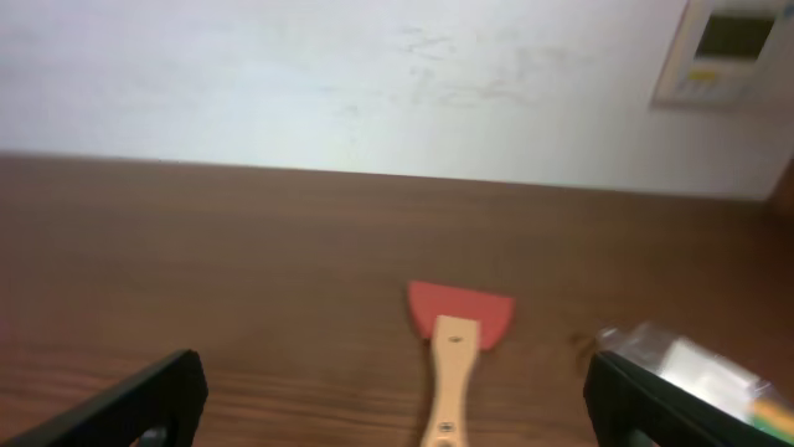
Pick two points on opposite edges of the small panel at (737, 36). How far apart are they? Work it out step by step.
Real size: about 7.8 cm
Endpoints: (704, 34), (766, 38)
Size in the image = sqrt((766 - 704)^2 + (38 - 34)^2) = 62 px
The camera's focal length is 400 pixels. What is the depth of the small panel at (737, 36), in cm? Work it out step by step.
Depth = focal length * real size / size in the image = 400 * 7.8 / 62 = 50.3 cm
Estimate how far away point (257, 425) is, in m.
0.263
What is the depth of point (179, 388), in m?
0.085
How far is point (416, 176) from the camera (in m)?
0.633
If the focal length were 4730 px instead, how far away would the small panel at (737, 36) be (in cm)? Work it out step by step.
Depth = focal length * real size / size in the image = 4730 * 7.8 / 62 = 595.1 cm
